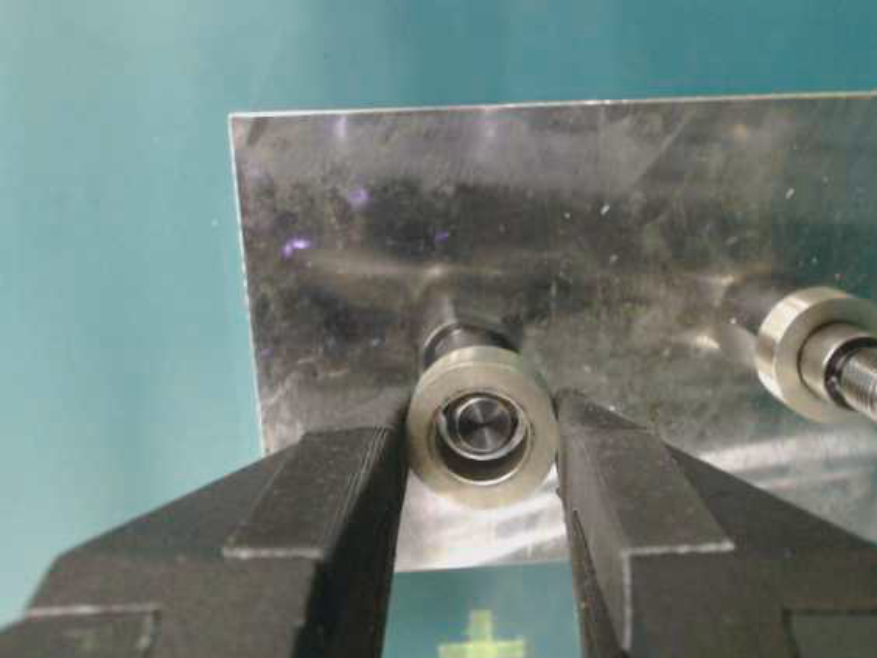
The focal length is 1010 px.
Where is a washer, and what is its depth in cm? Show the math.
Location: (445, 461)
Endpoints: (482, 346), (482, 507)
Span in the image = 507 - 346 = 161 px
True span ≈ 2.5 cm
Depth = focal length * true span / span in the image = 1010 * 2.5 / 161 = 15.7 cm
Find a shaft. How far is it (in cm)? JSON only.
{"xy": [485, 419], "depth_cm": 15.6}
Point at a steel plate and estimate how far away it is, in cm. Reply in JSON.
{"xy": [624, 218], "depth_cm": 20.9}
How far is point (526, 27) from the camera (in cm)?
21.9
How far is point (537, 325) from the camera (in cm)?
21.3
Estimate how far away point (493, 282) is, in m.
0.210
